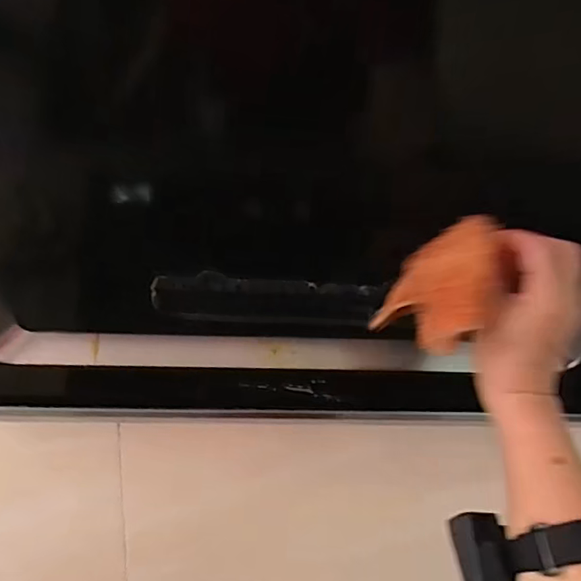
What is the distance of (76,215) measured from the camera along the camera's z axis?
958 mm

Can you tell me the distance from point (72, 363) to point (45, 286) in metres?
0.502

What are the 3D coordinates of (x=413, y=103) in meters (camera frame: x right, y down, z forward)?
(0.169, -0.257, 0.719)

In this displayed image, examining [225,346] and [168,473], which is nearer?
[225,346]

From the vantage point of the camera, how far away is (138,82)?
92.3cm

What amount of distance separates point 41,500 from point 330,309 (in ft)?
1.666

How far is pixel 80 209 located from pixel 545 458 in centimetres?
87.3

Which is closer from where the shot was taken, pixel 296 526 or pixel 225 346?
pixel 225 346

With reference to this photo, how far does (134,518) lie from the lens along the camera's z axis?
0.676 metres

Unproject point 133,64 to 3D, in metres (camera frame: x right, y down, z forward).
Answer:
(-0.274, -0.395, 0.912)

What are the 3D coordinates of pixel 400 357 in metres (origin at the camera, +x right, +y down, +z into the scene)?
(0.101, 0.061, 0.479)

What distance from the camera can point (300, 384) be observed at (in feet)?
1.686

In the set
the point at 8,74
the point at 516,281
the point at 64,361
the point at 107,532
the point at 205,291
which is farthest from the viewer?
the point at 8,74

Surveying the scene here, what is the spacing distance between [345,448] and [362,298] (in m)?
0.321

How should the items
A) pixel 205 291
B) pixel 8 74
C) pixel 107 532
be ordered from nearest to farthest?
pixel 205 291, pixel 107 532, pixel 8 74

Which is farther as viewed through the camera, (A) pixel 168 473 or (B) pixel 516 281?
(A) pixel 168 473

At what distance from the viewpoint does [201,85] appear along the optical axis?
92.6 cm

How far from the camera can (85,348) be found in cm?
49.4

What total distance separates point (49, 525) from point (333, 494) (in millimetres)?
380

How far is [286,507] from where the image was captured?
2.354 ft

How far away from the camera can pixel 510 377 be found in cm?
35.3

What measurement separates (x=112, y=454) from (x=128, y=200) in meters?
0.504

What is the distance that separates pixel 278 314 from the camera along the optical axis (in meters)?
0.444
